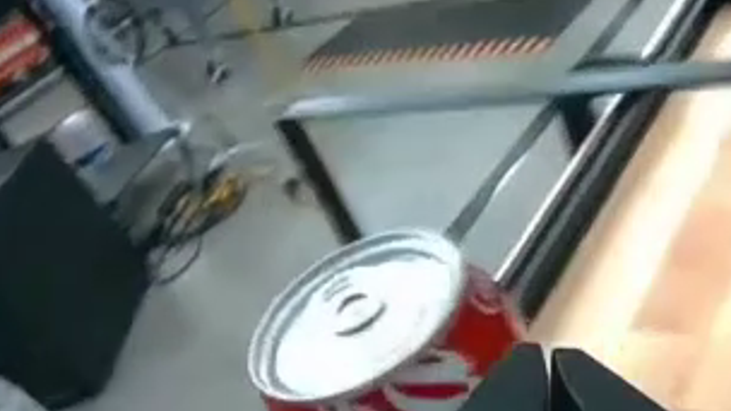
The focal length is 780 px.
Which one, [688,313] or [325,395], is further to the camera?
[688,313]

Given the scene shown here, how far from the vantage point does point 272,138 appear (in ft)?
10.18

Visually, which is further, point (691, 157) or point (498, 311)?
point (691, 157)

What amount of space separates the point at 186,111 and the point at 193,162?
0.59 metres

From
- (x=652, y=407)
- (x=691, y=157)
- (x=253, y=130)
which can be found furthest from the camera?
(x=253, y=130)

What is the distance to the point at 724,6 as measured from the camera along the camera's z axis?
0.57 m

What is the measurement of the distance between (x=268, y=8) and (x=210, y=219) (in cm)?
204.9

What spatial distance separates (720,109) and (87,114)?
10.679 feet

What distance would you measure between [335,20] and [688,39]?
3577mm

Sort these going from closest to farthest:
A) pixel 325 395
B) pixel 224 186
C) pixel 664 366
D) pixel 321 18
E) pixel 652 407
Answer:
1. pixel 652 407
2. pixel 325 395
3. pixel 664 366
4. pixel 224 186
5. pixel 321 18

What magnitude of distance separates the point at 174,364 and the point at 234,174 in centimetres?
97.9

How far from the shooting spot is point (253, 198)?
2.75 m

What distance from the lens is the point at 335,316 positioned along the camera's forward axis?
0.18 m

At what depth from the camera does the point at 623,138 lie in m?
0.47

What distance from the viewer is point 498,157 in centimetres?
222.8

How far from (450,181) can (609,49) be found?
2.382 ft

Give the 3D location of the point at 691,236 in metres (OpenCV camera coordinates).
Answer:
(0.172, 0.016, 0.391)

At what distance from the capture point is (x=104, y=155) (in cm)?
335.0

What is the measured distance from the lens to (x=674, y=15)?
563 mm

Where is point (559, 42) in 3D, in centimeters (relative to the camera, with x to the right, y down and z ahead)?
(67.2, -56.5, 265.2)

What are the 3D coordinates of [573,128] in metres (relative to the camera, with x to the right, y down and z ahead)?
(0.146, -0.054, 0.534)

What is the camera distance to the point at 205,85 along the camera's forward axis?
3.99m

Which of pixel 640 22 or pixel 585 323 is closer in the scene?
pixel 585 323
